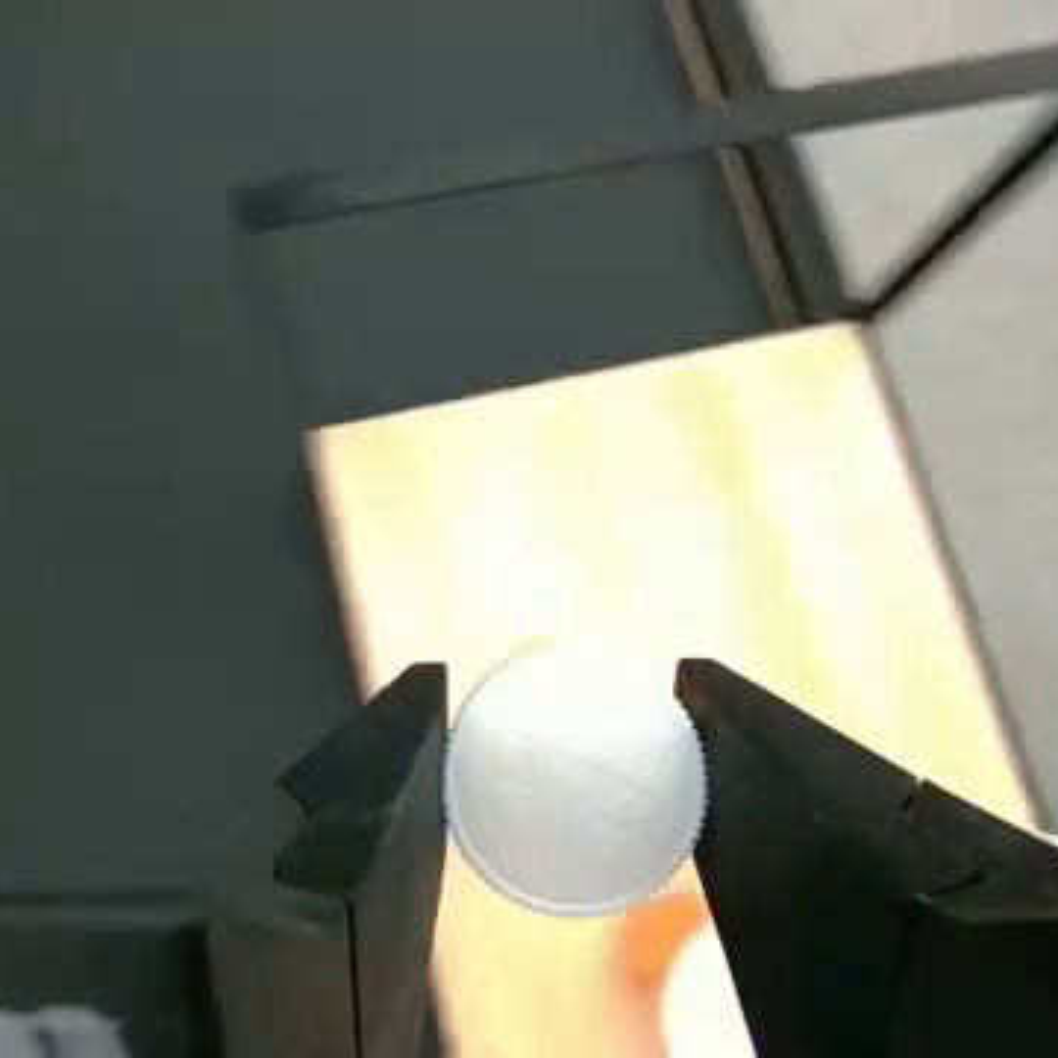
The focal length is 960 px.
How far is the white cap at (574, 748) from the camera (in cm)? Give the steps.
Real size ≈ 2.6 cm
Edges: (574, 648), (574, 915)
Size in pixels = 915 - 648 = 267 px
Distance = focal length · real size / size in pixels = 960 · 2.6 / 267 = 9.3 cm
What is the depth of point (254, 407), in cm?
36.9
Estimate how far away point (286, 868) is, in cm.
6.1
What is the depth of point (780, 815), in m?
0.076
